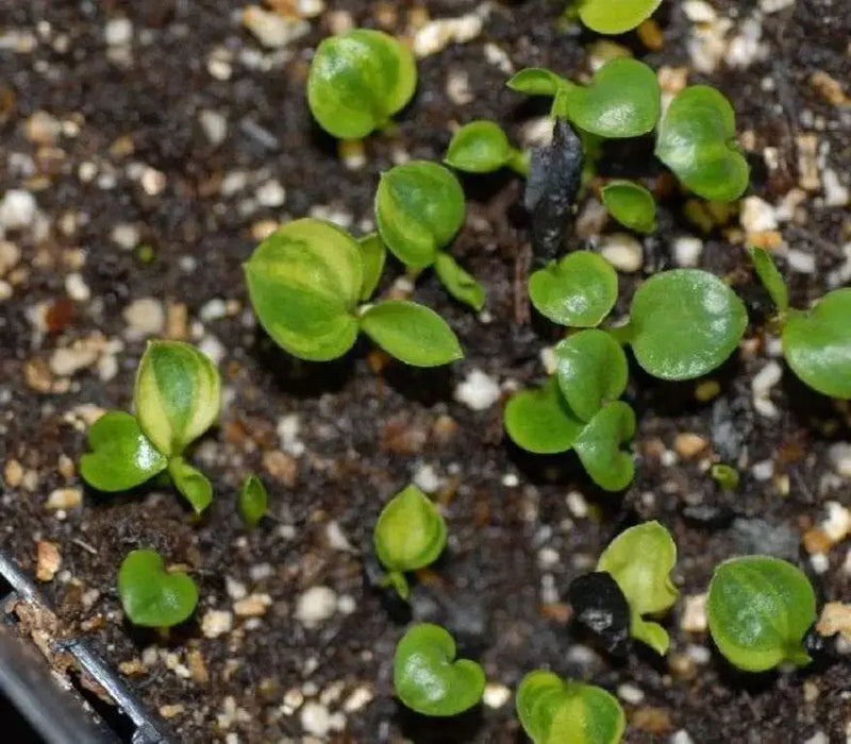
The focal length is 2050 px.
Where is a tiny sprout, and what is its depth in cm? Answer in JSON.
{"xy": [644, 577], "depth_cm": 22.4}
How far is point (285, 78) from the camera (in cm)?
23.5
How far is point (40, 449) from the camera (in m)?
0.23
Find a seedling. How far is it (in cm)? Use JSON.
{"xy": [332, 294], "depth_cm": 22.0}
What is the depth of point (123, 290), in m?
0.23
